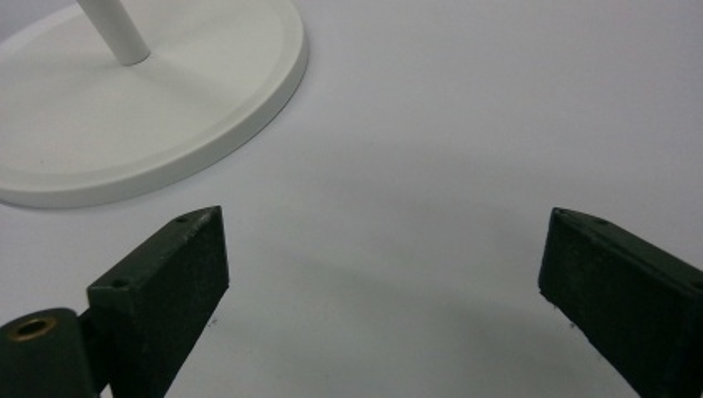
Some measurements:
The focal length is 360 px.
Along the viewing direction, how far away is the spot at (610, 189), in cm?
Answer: 14.3 cm
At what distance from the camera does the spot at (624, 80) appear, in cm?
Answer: 18.1 cm
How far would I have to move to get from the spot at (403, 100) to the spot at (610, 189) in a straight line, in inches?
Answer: 3.9 in
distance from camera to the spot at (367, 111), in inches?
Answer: 7.2 in
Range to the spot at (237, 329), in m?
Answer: 0.123 m
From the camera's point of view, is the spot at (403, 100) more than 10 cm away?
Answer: Yes
